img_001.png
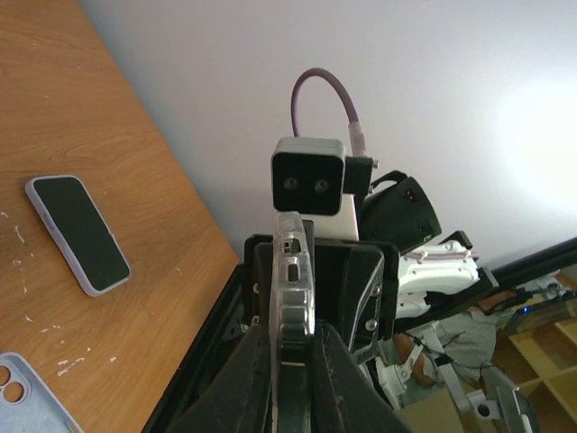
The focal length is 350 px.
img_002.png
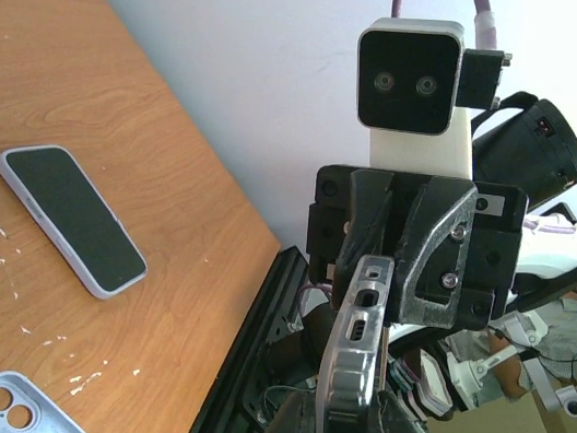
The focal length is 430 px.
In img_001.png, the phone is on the left.
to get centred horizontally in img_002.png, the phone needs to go right.
